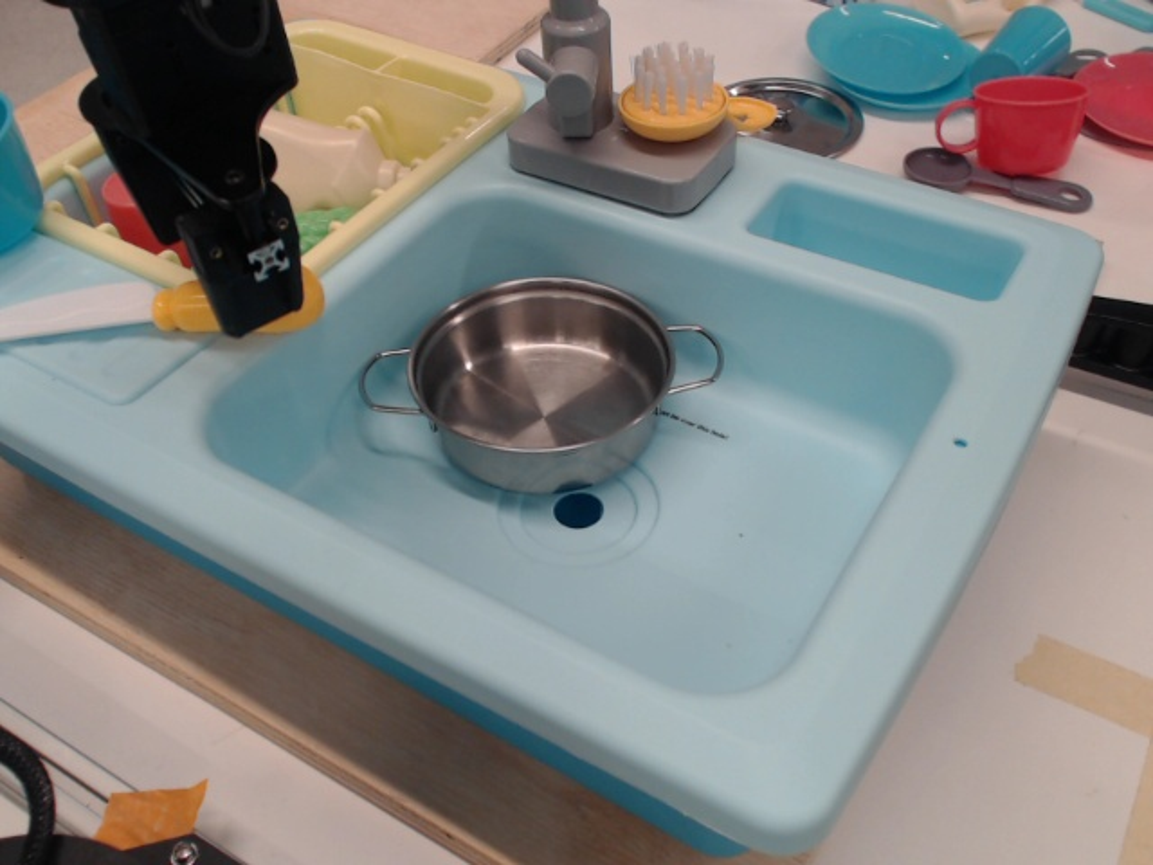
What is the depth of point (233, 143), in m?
0.287
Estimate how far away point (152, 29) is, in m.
0.272
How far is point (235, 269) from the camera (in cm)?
30.2
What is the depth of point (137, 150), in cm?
33.7
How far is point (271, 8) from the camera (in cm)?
28.8
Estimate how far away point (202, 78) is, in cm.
28.9
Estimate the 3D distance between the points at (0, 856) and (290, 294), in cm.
16.8
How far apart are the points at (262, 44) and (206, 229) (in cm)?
5.2
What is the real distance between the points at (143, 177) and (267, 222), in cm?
7.3
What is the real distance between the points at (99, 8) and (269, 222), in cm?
6.5
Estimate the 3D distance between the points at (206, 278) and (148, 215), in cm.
7.0
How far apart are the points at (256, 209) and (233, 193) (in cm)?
1.3
